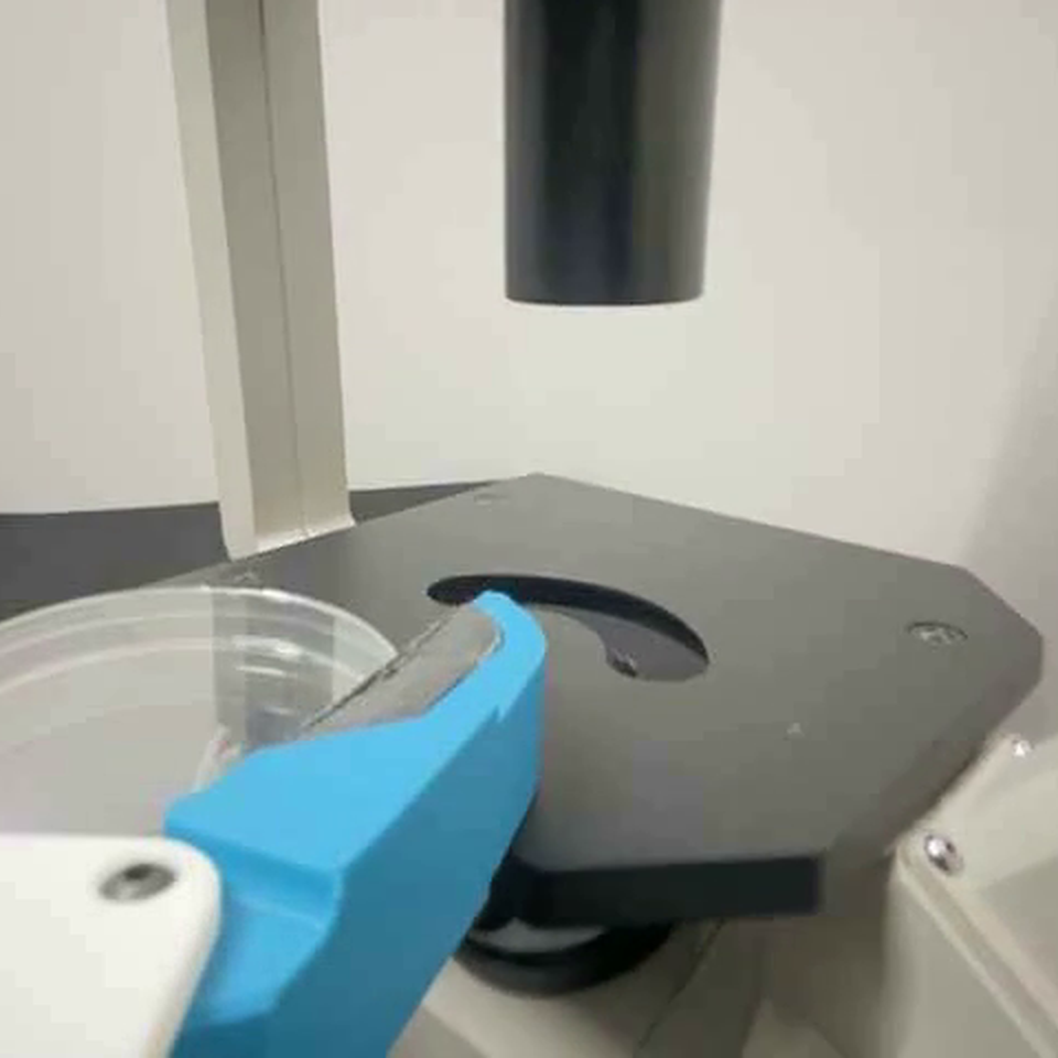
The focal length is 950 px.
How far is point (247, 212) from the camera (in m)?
0.303
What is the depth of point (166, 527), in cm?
99.2
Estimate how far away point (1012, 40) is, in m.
0.593
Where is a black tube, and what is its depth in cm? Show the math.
Position in the image: (611, 78)
Edge pixels: (505, 152), (710, 152)
Apparent span = 710 − 505 = 205 px
True span ≈ 4.4 cm
Distance from the camera = focal length × true span / apparent span = 950 × 4.4 / 205 = 20.4 cm
